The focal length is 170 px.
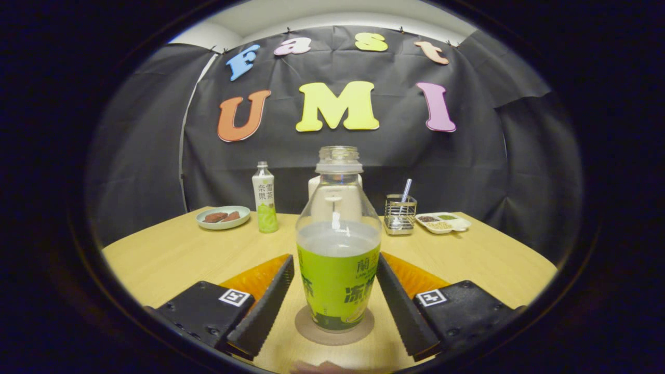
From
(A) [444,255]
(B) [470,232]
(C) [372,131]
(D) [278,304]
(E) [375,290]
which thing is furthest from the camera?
(C) [372,131]

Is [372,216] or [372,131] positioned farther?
[372,131]

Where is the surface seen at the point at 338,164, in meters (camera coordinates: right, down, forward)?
(0.001, -0.022, 0.121)

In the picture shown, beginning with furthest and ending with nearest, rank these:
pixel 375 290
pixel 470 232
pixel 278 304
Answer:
pixel 470 232, pixel 375 290, pixel 278 304

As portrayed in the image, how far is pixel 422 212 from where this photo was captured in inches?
25.13

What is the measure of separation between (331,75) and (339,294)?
86.4cm

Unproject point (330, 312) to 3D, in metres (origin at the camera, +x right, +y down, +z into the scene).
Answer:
(-0.007, 0.129, 0.113)

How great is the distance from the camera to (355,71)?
0.588 metres

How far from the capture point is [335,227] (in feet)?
0.368

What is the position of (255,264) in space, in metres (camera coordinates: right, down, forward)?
(-0.161, 0.167, 0.271)

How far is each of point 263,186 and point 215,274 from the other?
28.4 cm

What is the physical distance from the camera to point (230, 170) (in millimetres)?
673

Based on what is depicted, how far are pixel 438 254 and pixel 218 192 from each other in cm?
92.2

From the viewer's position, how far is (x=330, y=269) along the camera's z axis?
0.104m

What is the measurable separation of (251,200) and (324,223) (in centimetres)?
68.3

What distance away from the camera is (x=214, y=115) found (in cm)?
64.1

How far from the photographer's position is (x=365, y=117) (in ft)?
2.016

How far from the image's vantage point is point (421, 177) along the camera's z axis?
0.621 m

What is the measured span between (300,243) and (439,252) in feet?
1.125

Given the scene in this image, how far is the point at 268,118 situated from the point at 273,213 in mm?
504

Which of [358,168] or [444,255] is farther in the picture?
[444,255]

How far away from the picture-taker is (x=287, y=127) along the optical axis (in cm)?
64.2

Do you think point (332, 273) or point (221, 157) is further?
point (221, 157)
